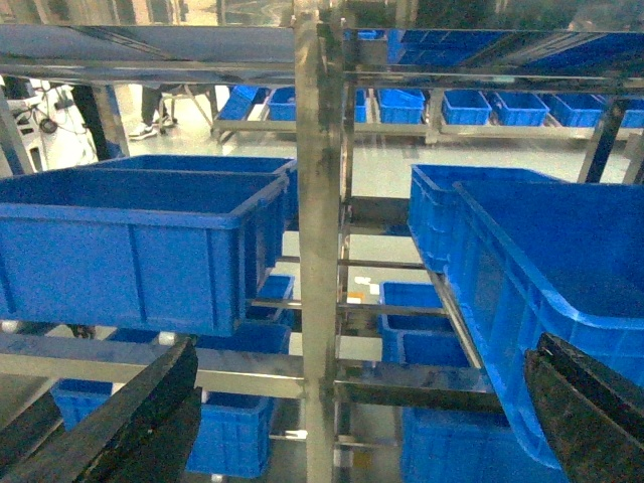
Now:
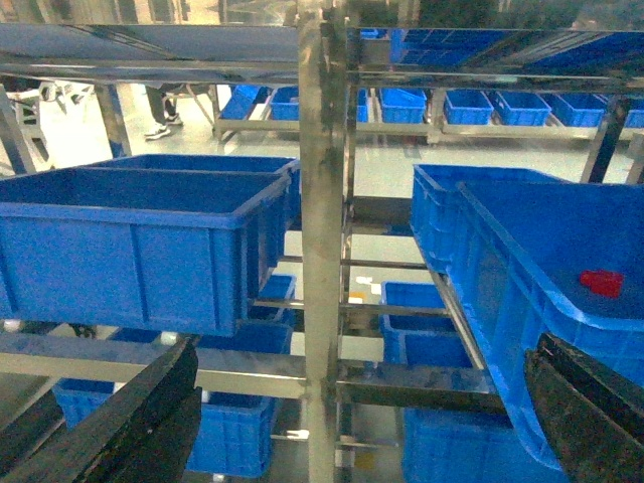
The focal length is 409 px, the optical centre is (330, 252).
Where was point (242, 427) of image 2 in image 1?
[240, 427]
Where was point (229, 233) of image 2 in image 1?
[227, 234]
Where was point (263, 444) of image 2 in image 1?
[261, 444]
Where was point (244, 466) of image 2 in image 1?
[242, 466]
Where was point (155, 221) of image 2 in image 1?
[153, 222]
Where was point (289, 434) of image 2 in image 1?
[287, 434]
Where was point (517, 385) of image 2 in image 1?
[514, 385]
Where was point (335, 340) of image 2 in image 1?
[332, 340]
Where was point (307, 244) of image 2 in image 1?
[304, 243]
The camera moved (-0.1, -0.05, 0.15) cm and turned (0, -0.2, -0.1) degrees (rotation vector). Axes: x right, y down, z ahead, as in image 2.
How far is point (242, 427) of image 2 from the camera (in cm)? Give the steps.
Match in image 1: (240, 427)
Lens distortion: small
Without the rotation = (240, 427) rotated by (0, 0.2, 0.1) degrees = (241, 427)
Parallax in x = 241 − 242 = -1 px, too small to triangulate
Estimated depth ≈ 75.3 cm
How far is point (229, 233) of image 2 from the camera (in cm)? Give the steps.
Match in image 1: (227, 234)
Lens distortion: small
Without the rotation = (227, 234) rotated by (0, 0.2, 0.1) degrees = (229, 234)
Parallax in y = 234 − 233 = 1 px, too small to triangulate
Estimated depth ≈ 49.3 cm
